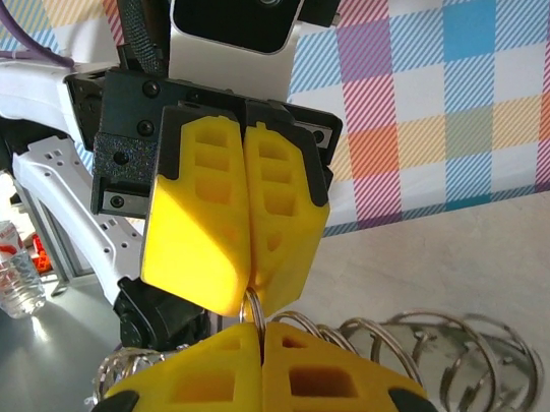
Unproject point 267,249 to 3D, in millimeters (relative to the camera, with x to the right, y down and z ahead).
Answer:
(-2, 11, 102)

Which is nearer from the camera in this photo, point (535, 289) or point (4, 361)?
point (535, 289)

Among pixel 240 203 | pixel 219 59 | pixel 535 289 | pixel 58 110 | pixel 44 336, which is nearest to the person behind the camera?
pixel 240 203

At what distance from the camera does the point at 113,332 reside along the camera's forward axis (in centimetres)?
57.4

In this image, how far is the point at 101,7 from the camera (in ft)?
1.93

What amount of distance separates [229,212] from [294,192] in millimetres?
24

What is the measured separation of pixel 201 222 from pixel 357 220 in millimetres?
702

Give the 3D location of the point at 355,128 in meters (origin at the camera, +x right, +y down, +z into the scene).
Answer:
(0.140, -0.135, 0.703)

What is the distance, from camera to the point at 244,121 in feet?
0.47

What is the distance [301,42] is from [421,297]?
422 mm

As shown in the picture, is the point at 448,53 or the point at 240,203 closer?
the point at 240,203

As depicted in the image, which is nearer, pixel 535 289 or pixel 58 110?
pixel 58 110

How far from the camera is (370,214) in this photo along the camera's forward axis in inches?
30.55

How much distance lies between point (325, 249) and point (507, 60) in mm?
445

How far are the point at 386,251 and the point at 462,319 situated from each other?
7.25 inches

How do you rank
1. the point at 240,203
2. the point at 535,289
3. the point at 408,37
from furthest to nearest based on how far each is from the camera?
the point at 408,37, the point at 535,289, the point at 240,203

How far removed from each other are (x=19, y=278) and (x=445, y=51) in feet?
2.60

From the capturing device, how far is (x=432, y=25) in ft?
2.13

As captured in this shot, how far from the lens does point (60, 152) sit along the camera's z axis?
43.5 centimetres

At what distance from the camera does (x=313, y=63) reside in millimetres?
651

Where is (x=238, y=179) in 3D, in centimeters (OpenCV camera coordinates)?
(-1.1, -0.8, 11.5)

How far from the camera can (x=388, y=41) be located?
65.0 centimetres

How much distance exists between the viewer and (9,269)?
0.61 metres
